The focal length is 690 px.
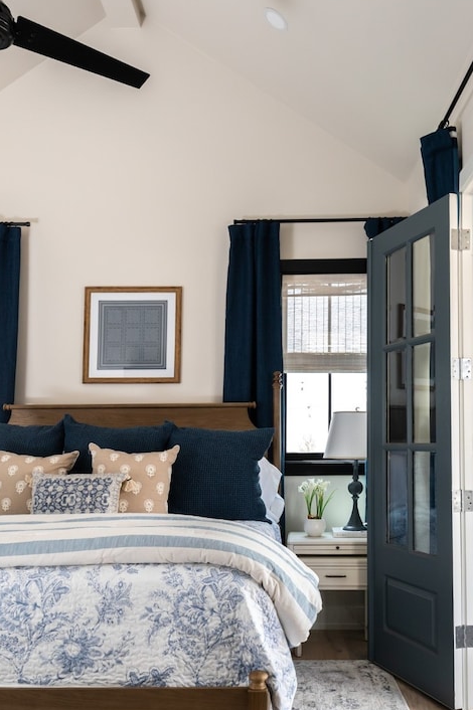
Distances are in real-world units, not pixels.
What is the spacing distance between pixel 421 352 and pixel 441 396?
31 centimetres

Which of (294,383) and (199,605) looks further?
(294,383)

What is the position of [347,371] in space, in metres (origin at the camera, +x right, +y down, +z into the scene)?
(0.68, 0.10, 4.23)

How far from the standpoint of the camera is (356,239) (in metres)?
4.33

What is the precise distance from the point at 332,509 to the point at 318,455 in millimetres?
344

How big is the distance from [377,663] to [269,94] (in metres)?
3.40

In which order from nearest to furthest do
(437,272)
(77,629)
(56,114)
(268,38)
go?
1. (77,629)
2. (437,272)
3. (268,38)
4. (56,114)

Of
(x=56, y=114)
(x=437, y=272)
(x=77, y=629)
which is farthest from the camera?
(x=56, y=114)

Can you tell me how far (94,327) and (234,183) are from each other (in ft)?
4.17

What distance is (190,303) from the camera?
4.32 meters

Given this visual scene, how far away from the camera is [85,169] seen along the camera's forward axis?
14.6 ft

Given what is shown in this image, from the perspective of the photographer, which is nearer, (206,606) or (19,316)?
(206,606)

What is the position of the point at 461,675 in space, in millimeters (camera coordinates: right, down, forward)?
(947, 1349, 2826)

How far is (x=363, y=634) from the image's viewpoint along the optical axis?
3.94m

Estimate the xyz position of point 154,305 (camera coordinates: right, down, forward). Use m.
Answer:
(-0.51, -0.31, 4.31)

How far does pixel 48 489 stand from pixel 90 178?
86.1 inches

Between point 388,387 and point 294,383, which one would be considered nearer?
point 388,387

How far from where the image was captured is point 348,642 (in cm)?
379

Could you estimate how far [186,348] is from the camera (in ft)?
14.1

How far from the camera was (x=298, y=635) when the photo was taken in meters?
2.22

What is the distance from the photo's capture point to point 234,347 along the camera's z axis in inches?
164

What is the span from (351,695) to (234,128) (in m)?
3.33

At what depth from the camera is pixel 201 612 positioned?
204 cm
